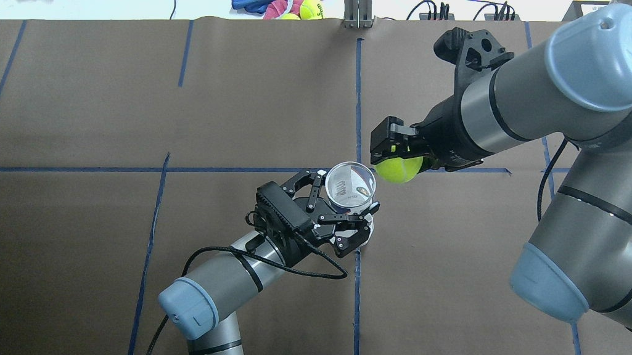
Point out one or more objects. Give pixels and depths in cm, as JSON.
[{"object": "spare tennis ball on desk", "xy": [309, 9], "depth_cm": 111.4}, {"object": "pink cloth", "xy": [275, 9], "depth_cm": 116.3}, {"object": "blue cloth", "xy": [260, 7], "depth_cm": 117.1}, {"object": "aluminium frame post", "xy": [357, 13], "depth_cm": 99.2}]
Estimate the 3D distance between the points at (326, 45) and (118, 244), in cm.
62.7
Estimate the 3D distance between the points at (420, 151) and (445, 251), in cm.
37.1
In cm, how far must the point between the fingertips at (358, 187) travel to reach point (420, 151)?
19.8
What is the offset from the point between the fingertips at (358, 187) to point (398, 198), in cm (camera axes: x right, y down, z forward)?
7.7, 0.8, 19.4
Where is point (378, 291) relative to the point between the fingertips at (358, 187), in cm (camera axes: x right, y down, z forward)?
3.5, 18.5, 12.4
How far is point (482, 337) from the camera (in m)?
0.784
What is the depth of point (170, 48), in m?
1.005
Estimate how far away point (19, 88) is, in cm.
96.0
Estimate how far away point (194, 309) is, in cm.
52.0
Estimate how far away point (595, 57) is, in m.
0.298
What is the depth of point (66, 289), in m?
0.798
